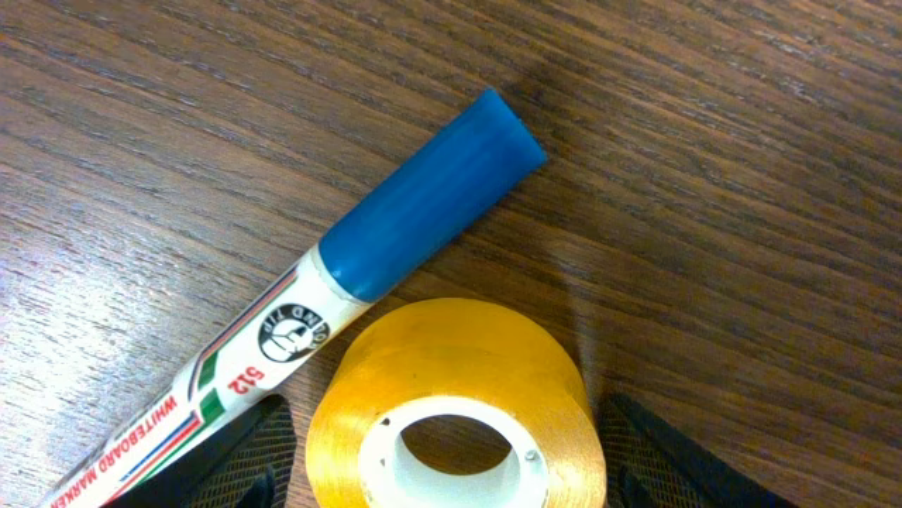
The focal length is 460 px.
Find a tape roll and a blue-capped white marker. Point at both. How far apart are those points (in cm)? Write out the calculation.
Tape roll: pixel (453, 357), depth ≈ 7.5 cm
Blue-capped white marker: pixel (484, 153), depth ≈ 6.9 cm
Gap across the image ≈ 3.2 cm
Depth gap = 7.5 - 6.9 = 0.6 cm
Distance = √(gap across the image² + depth gap²) = √(3.2² + 0.6²) = 3.3 cm
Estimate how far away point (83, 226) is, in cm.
9.2
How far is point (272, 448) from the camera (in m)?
0.085
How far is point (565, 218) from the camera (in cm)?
8.4
